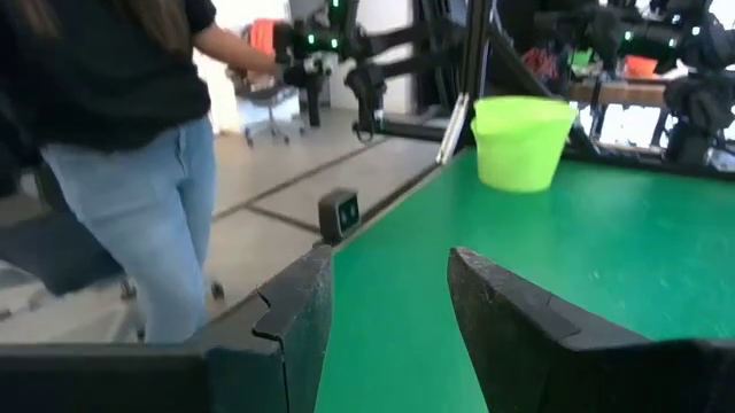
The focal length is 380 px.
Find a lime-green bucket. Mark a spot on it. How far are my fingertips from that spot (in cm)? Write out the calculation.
Where the fingertips would meet: at (402, 268), depth ≈ 10.9 cm
Lime-green bucket: at (521, 124), depth ≈ 50.0 cm
Forward = object depth - fingertip depth = 50.0 - 10.9 = 39.1 cm
Right of the fingertips ≈ 19.9 cm
Down from the fingertips ≈ -12.7 cm
Total distance = sqrt(forward^2 + right^2 + down^2) = sqrt(39.1^2 + 19.9^2 + (-12.7)^2) = 45.7 cm
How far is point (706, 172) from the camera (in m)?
0.581
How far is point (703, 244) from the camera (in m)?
0.410
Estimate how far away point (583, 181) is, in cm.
58.3
